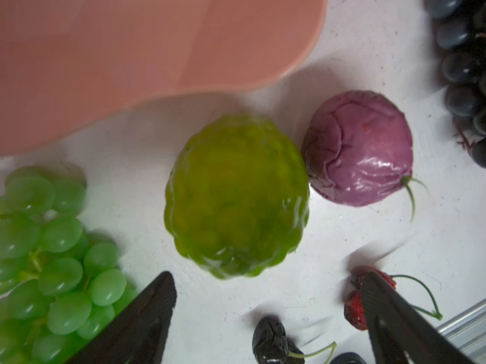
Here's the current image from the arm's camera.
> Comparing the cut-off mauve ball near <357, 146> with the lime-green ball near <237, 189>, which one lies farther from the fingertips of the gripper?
cut-off mauve ball
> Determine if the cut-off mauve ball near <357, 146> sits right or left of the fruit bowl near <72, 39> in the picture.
right
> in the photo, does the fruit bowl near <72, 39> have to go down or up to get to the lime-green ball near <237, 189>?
down
